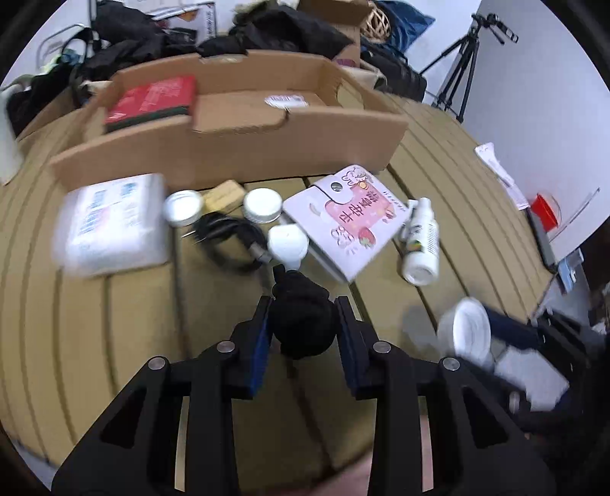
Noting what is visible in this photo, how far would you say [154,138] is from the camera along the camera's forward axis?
120 mm

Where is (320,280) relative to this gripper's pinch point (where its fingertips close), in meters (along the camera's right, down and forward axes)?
(0.012, -0.009, 0.030)

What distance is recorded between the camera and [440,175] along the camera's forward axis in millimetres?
285

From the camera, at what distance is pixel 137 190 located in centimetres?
12.0

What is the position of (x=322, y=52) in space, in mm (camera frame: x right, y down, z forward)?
(41, -397, 370)

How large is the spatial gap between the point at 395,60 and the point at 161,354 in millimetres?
699

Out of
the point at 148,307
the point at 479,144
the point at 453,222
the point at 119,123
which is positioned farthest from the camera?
the point at 479,144

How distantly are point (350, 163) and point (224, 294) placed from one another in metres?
0.163

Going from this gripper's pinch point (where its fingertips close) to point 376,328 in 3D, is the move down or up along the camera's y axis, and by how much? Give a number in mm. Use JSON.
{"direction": "down", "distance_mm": 25}

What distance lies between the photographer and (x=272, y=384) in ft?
0.391

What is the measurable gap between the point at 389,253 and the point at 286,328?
0.401ft

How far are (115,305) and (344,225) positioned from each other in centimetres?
17.4

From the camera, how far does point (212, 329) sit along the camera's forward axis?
0.129 m

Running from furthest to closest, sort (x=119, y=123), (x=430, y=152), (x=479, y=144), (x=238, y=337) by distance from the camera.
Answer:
(x=479, y=144) > (x=430, y=152) > (x=119, y=123) > (x=238, y=337)

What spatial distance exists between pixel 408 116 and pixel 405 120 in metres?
0.271

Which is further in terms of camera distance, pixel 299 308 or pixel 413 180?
pixel 413 180

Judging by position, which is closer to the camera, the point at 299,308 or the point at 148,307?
the point at 299,308

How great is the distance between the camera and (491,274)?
20.7 centimetres

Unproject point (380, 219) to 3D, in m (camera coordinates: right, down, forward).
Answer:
(0.063, -0.019, 0.184)

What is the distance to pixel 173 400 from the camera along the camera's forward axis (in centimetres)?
5.8

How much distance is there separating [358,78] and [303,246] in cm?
50.8

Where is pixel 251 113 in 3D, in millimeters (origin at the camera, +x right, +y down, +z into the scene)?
(-64, -160, 255)

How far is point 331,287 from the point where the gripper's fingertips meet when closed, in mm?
36

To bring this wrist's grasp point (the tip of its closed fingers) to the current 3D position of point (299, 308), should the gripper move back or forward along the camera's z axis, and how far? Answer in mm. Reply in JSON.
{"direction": "back", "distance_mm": 32}

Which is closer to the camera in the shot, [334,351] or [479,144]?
[334,351]

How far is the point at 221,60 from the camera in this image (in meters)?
0.237

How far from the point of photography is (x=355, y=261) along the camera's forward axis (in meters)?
0.158
